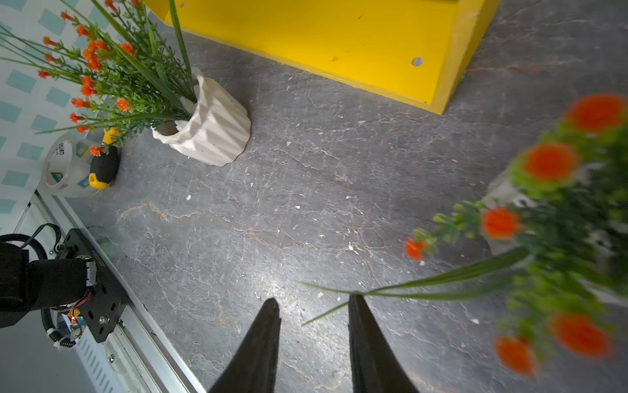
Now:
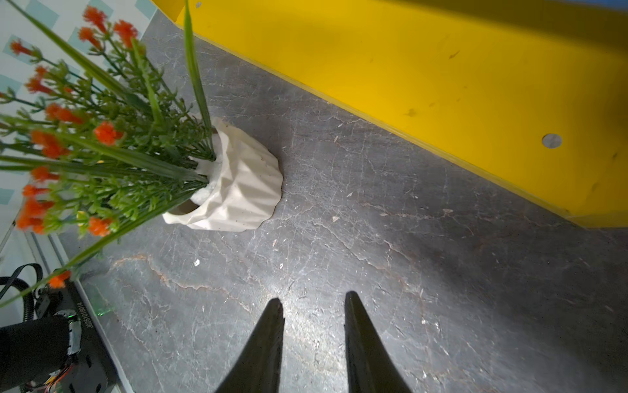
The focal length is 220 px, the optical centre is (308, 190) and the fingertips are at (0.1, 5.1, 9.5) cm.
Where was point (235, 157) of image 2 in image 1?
[209, 93]
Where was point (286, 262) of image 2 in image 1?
[255, 181]
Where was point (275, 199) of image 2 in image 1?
[245, 136]
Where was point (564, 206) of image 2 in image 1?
[424, 100]
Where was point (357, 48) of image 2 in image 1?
[299, 20]
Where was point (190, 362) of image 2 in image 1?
[186, 269]
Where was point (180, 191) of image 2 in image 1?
[169, 113]
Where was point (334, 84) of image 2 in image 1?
[284, 46]
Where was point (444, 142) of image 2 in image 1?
[357, 75]
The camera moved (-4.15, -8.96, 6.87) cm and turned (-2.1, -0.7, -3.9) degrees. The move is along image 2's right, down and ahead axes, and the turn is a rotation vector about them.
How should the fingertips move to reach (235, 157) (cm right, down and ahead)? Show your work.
Match in image 1: (209, 93)
Lens distortion: small, but non-square pixels can throw off triangulation
Depth by eye ≈ 16.8 cm
Right of the camera = (x - centre x) * depth / focal length = (235 - 308) * 16.8 / 220 = -5.6 cm
Down from the camera = (y - centre y) * depth / focal length = (157 - 190) * 16.8 / 220 = -2.5 cm
Offset = (right, down, depth) - fingertips = (-5.6, -2.5, 16.8) - (0.1, 5.1, 9.5) = (-5.7, -7.6, 7.3) cm
Between the fingers? no
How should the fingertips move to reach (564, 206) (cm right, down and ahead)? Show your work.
Match in image 1: (424, 100)
Lens distortion: small
Without the rotation = (424, 100) rotated by (2.1, 0.7, 3.9) degrees = (436, 98)
Parallax in x = 436 - 564 = -128 px
Pixels from centre = 436 - 308 = 128 px
Depth = (focal length * move right - pixels from centre * move ahead) / parallax = (220 * (-4.15) - 128 * 6.87) / (-128) = (-913 - 879.36) / (-128) = -1792.36 / (-128) = 14.0 cm
Right of the camera = (x - centre x) * depth / focal length = (564 - 308) * 14.0 / 220 = 16.3 cm
Down from the camera = (y - centre y) * depth / focal length = (206 - 190) * 14.0 / 220 = 1.0 cm
Offset = (right, down, depth) - fingertips = (16.3, 1.0, 14.0) - (0.1, 5.1, 9.5) = (16.2, -4.1, 4.5) cm
Between the fingers? no
